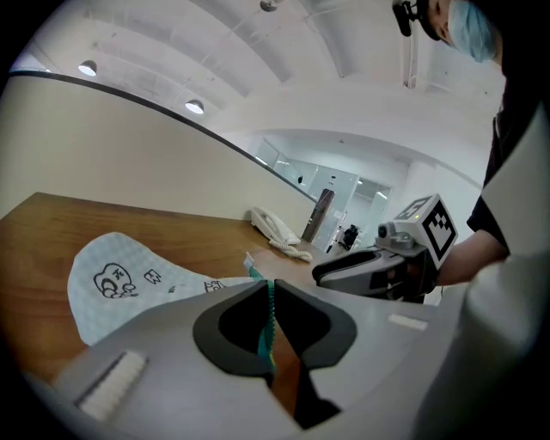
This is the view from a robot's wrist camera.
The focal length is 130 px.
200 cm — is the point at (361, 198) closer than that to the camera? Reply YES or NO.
NO.
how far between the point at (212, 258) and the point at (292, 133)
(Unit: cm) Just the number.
292
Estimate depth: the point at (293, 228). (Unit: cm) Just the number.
103
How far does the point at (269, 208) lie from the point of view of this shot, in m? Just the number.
0.69
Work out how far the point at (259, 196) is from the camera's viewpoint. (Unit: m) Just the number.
0.60
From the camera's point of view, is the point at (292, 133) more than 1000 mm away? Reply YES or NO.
YES.
